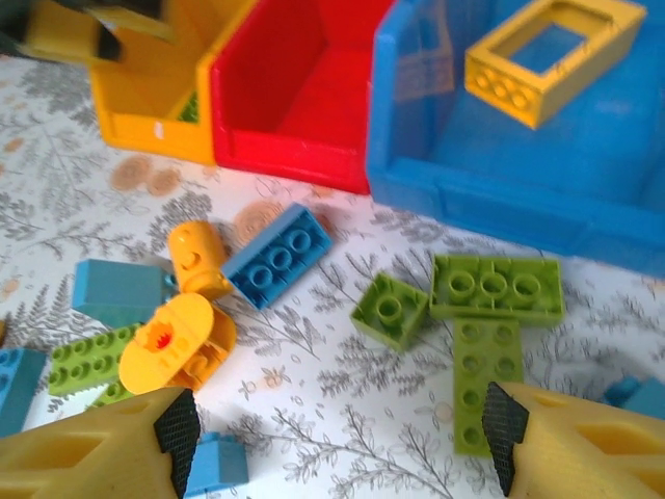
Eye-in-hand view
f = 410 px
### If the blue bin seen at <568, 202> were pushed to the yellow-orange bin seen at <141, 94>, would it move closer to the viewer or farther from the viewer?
farther

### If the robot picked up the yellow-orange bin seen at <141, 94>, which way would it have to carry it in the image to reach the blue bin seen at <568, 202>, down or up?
down

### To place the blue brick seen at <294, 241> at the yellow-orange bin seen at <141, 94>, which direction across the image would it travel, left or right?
left

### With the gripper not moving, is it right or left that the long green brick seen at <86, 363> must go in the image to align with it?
right

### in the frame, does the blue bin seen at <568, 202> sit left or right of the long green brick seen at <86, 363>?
right

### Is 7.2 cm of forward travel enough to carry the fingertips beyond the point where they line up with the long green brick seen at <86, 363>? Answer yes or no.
no

